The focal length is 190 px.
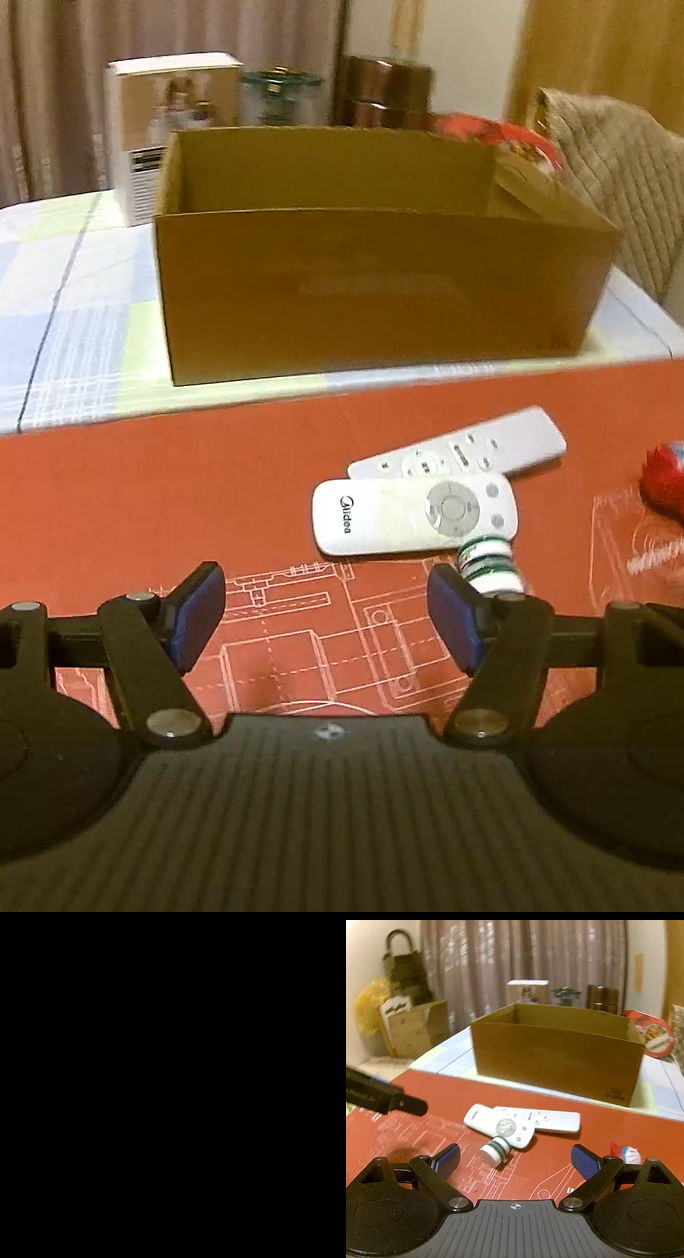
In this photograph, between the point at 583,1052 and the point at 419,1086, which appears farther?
the point at 419,1086

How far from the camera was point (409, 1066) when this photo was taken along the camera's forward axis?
522mm

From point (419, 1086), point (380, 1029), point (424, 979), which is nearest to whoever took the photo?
point (419, 1086)

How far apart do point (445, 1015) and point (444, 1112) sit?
3.746 ft

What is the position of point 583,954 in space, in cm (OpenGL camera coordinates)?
(50.2, 100.7, -112.3)

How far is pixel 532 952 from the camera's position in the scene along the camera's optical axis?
124.0cm

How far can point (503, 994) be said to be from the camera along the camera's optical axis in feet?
5.115

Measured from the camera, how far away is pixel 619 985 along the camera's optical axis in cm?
116.2

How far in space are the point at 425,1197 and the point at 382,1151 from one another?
0.289 meters

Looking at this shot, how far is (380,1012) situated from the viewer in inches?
44.48

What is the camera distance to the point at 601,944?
1034 mm

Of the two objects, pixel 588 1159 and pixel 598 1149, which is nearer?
pixel 588 1159

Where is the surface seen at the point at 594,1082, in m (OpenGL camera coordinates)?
(0.143, 0.013, -0.333)

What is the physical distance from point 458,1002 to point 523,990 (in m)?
1.372

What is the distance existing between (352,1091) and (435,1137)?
19.5cm

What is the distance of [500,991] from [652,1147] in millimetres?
1645

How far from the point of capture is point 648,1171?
6.4cm

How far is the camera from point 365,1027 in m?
1.174

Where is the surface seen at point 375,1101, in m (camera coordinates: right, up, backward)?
(-0.114, -0.009, -0.130)

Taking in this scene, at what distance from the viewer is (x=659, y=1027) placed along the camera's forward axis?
1.535 feet

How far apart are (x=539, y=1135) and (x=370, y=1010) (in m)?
1.602

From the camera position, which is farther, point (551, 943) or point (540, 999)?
point (551, 943)

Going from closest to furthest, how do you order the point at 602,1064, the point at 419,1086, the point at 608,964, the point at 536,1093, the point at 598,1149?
the point at 598,1149 < the point at 602,1064 < the point at 536,1093 < the point at 419,1086 < the point at 608,964
